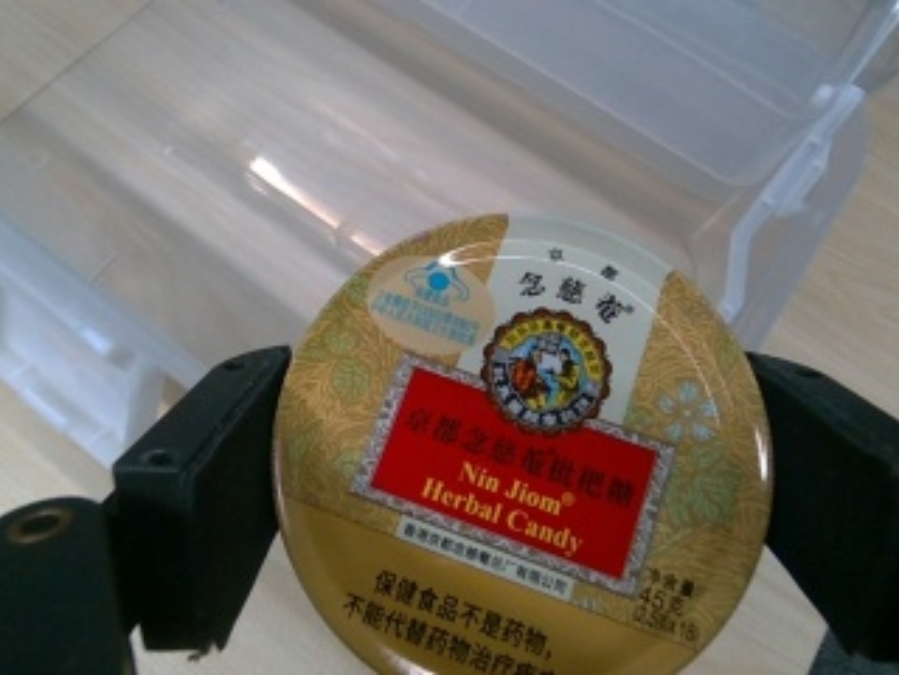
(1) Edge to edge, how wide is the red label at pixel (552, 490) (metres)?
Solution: 0.012 m
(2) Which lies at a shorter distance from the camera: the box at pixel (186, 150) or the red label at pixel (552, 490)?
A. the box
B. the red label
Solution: B.
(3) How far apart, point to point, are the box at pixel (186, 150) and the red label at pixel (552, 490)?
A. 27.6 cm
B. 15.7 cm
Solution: A.
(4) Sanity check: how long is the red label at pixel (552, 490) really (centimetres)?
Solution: 3.1 cm
